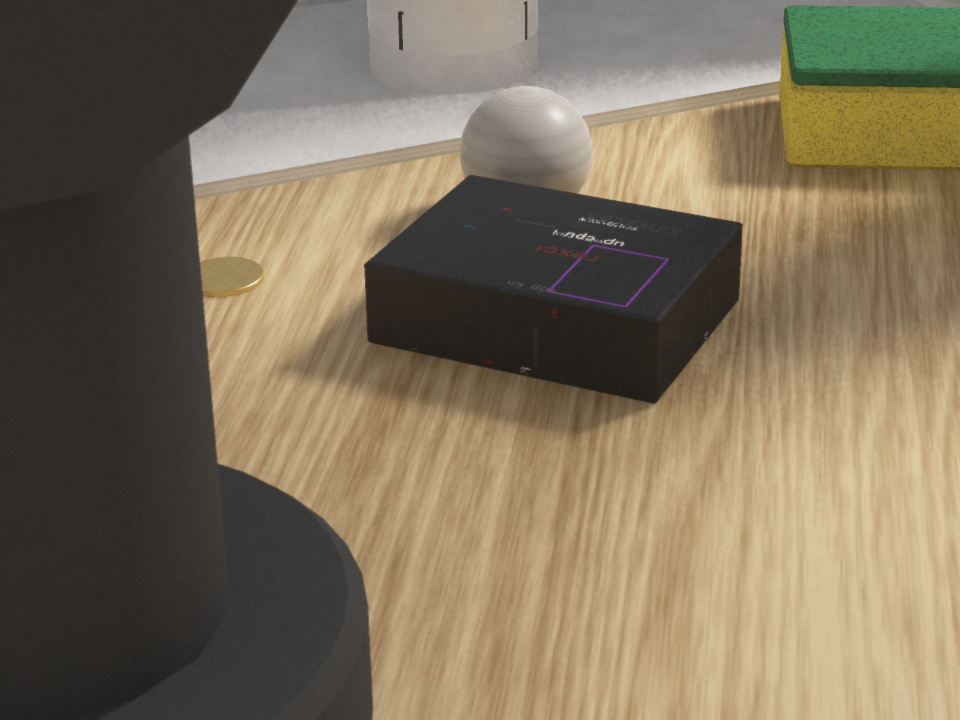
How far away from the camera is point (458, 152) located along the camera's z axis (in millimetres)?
728

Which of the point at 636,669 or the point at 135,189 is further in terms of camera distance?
the point at 636,669

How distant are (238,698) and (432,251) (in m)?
0.22

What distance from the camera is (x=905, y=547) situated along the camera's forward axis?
1.666ft

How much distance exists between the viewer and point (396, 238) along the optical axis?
1.986ft

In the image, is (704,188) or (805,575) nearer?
(805,575)

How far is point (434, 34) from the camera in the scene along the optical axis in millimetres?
752

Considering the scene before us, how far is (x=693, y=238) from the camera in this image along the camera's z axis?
0.60m

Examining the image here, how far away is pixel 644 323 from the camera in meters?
0.56

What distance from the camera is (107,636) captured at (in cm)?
39.4

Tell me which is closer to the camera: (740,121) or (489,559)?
(489,559)

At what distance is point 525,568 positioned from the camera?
50.2cm

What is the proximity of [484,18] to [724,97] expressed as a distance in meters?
0.09

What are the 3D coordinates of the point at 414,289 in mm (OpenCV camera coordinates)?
(-18, -20, 589)

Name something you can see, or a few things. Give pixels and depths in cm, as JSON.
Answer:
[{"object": "box", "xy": [556, 286], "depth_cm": 57.6}, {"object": "ball", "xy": [528, 140], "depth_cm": 65.1}]

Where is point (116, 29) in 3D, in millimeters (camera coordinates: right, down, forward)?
(-56, -51, 324)

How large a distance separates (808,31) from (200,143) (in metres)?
0.21

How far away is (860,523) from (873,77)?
224 mm
